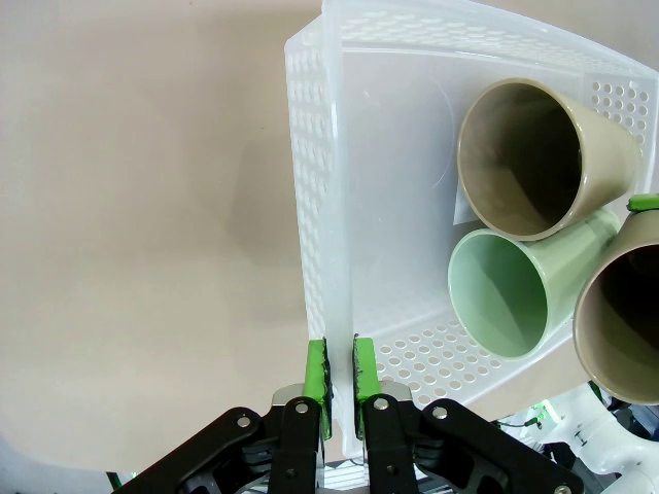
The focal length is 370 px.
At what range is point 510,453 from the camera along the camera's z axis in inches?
3.03

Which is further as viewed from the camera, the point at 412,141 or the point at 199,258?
the point at 199,258

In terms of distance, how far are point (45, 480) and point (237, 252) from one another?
6.739 feet

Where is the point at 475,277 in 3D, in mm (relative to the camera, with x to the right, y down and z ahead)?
(96, 17, 235)

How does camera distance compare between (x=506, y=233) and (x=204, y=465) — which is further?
(x=506, y=233)

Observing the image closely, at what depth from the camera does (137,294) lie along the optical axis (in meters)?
0.245

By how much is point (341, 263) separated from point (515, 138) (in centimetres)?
16.8

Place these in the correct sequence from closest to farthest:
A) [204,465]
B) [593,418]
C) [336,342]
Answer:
[204,465], [336,342], [593,418]

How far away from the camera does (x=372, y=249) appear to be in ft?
0.738

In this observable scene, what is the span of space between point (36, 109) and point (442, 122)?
0.257 m

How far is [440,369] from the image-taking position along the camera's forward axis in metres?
0.223

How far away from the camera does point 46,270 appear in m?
0.220

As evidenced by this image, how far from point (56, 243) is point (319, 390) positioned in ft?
0.723

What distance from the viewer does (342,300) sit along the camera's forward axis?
0.128 m

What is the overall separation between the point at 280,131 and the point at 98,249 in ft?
0.487

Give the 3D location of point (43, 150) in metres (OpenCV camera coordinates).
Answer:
(-0.185, -0.066, 0.185)

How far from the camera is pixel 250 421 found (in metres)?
0.093

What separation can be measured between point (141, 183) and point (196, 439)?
178mm

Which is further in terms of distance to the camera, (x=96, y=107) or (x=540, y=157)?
(x=540, y=157)

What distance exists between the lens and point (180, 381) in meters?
0.289

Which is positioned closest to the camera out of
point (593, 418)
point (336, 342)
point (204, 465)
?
point (204, 465)

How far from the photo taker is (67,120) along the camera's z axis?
18.2 centimetres

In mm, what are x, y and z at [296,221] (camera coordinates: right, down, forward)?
(-22, -20, 247)
